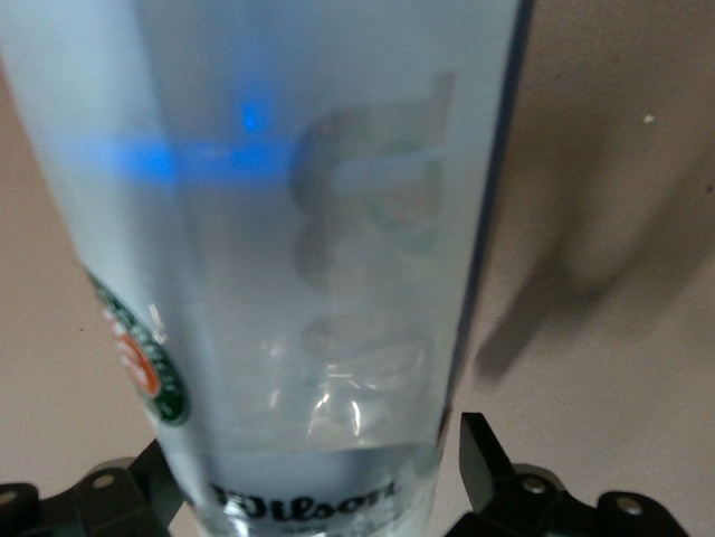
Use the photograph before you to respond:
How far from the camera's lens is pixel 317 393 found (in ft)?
0.394

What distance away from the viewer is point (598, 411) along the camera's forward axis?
6.16 inches

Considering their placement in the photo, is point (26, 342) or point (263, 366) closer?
point (263, 366)

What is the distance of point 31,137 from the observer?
122 millimetres

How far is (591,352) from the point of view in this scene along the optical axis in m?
0.141

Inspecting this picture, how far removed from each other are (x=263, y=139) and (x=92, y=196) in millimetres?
55

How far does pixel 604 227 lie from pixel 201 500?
0.133m

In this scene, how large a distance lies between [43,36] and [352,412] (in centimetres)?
12.1

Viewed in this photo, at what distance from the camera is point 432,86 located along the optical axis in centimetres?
9.5

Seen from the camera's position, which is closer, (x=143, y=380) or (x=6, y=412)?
(x=143, y=380)

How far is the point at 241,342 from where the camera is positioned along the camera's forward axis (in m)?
0.115

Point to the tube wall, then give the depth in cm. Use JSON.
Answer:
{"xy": [313, 256], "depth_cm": 11.1}

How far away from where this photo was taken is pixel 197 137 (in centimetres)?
10.0

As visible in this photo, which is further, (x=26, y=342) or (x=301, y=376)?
(x=26, y=342)

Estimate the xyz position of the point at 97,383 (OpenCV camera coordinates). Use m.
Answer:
(-0.119, 0.050, 0.195)

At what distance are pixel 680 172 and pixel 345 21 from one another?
0.087m

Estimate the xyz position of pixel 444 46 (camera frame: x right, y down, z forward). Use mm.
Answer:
(17, -48, 91)

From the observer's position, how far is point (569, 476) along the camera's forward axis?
0.596 feet
